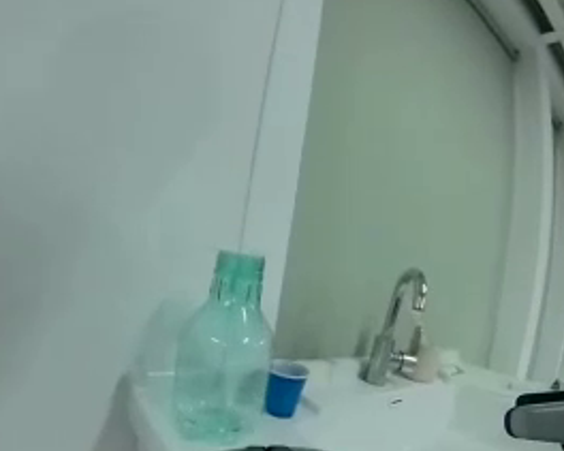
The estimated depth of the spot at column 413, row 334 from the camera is 678 millimeters.
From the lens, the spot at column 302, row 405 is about 484 millimeters away.
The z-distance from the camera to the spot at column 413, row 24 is 1135 millimeters.
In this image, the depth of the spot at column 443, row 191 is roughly 1163 millimeters.
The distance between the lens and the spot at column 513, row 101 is 1746 millimeters.
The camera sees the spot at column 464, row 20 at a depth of 1429 millimeters.
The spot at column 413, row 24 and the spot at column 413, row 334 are 1133 millimeters apart.
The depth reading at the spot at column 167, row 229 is 465 millimeters.
